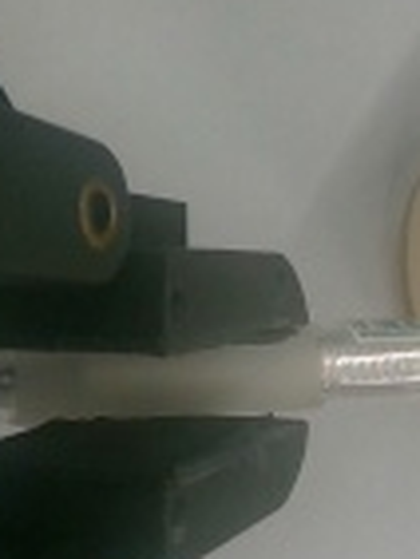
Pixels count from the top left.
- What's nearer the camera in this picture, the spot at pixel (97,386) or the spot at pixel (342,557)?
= spot at pixel (97,386)
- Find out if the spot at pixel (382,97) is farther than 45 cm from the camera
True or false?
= False
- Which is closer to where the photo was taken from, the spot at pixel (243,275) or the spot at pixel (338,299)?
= spot at pixel (243,275)
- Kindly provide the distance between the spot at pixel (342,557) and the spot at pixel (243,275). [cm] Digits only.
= 17.0
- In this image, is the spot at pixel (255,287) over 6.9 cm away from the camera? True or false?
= True
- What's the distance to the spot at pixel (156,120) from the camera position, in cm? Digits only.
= 21.8
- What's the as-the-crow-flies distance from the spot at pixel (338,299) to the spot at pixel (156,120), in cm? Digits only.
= 7.4
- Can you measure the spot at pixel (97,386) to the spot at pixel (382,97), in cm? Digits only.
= 19.8
